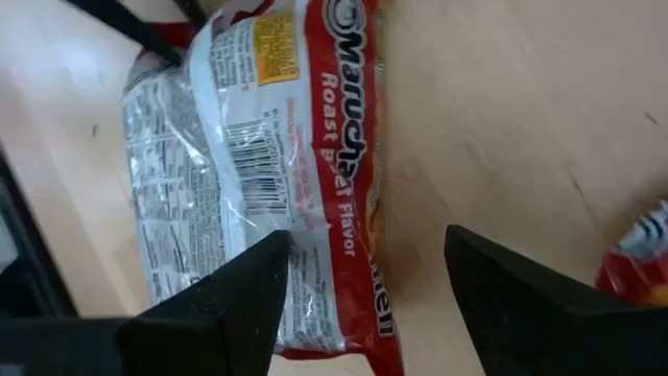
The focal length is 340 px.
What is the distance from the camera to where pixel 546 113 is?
99 mm

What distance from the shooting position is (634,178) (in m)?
0.093

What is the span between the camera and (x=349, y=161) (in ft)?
0.327

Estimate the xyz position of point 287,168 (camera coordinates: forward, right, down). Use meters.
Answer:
(0.099, -0.014, -0.006)

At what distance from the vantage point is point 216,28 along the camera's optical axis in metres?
0.109

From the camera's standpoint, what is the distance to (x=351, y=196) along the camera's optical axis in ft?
0.323

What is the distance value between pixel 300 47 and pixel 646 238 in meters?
0.104

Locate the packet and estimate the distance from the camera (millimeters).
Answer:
(251, 179), 106 millimeters

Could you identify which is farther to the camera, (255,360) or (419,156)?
(419,156)

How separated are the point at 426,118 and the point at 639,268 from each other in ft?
0.229

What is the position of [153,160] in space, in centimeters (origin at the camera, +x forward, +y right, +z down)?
(13.3, -7.2, -1.1)

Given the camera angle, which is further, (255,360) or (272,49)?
(272,49)

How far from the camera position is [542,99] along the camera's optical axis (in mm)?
99

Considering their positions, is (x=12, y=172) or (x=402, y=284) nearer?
(x=402, y=284)

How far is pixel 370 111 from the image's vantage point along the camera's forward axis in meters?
0.103

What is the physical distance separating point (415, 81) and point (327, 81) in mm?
34

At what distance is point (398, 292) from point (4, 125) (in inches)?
10.44

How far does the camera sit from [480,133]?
0.107 metres
